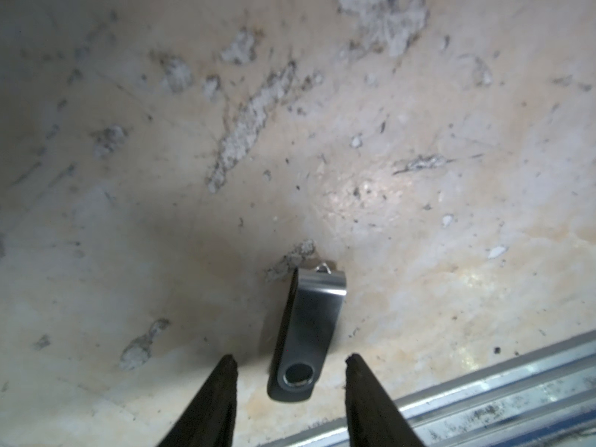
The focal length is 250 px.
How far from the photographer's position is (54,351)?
0.289 feet

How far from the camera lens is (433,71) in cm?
6.9

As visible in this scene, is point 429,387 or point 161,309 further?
point 429,387

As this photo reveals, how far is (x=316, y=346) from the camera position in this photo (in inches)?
3.49

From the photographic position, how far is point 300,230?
8.2cm

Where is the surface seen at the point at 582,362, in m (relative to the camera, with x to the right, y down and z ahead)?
(0.149, 0.068, 0.129)

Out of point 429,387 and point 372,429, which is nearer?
point 372,429

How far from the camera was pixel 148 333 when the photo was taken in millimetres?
90

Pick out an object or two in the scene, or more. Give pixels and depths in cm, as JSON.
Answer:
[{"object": "metal rail", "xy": [530, 378], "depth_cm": 12.8}]

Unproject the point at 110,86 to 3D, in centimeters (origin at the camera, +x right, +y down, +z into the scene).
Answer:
(-4.6, -3.2, 6.2)

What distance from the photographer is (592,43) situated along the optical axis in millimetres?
72

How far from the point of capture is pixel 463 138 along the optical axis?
78 mm

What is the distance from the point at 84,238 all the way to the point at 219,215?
40 millimetres

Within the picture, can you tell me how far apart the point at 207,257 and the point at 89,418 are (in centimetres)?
8.7

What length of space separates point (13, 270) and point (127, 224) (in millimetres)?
38

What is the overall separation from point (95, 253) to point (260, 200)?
0.053 m

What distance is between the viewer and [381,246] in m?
0.088

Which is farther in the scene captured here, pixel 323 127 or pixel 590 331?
pixel 590 331
